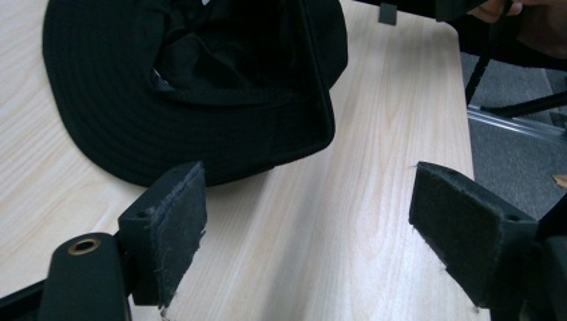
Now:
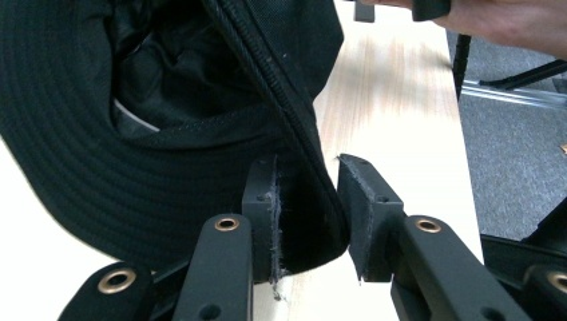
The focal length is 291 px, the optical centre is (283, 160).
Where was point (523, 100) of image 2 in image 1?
[521, 129]
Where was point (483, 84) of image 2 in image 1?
[484, 110]
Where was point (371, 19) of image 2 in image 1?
[393, 22]
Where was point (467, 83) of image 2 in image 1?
[470, 107]
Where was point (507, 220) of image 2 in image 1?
hidden
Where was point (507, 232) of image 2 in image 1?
hidden
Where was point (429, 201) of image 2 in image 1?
hidden
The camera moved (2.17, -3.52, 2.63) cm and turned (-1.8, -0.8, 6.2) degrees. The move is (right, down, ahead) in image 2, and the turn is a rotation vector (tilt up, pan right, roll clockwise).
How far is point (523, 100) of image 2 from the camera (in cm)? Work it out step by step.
Same point in image 1: (521, 129)
Lens distortion: small
Without the rotation = (521, 129) rotated by (1.8, 0.8, -6.2) degrees = (524, 93)
Disparity in y = 93 − 100 = -7 px, too small to triangulate
Depth by eye ≈ 124.5 cm
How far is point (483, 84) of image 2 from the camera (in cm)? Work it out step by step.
Same point in image 1: (484, 110)
Lens distortion: small
Without the rotation = (484, 110) rotated by (1.8, 0.8, -6.2) degrees = (484, 78)
Disparity in y = 78 − 84 = -6 px, too small to triangulate
Depth by eye ≈ 130.0 cm
